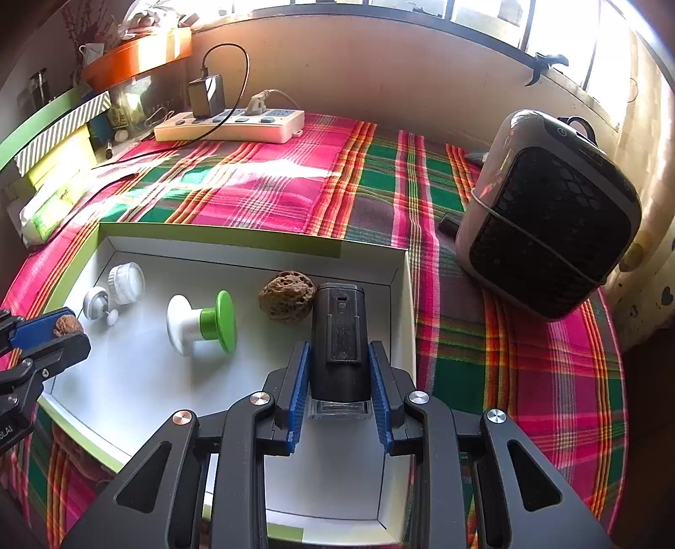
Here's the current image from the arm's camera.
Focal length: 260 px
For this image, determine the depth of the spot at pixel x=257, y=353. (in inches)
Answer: 5.3 inches
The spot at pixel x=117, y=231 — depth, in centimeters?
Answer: 14.9 centimeters
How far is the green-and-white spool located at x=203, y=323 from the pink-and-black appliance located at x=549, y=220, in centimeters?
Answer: 19.4 centimeters
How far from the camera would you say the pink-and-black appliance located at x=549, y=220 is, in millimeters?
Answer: 108 millimeters
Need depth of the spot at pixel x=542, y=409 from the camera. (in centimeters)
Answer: 11.9 centimeters
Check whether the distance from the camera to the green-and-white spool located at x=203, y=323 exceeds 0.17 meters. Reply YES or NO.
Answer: NO
